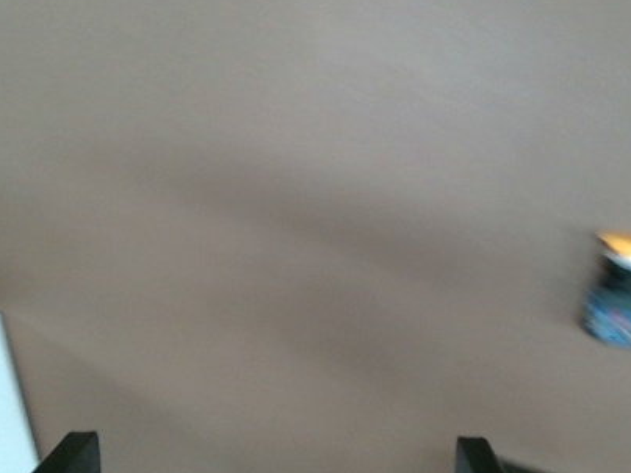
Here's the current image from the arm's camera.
1. Camera distance of the spot at <265, 116>? Round it.
0.48 m.
2. Is the camera closer to the spot at <609, 71> than to the spot at <241, 364>?
Yes.
3. What depth would a depth sensor at the camera report for the spot at <389, 256>? Round it.
0.49 m.
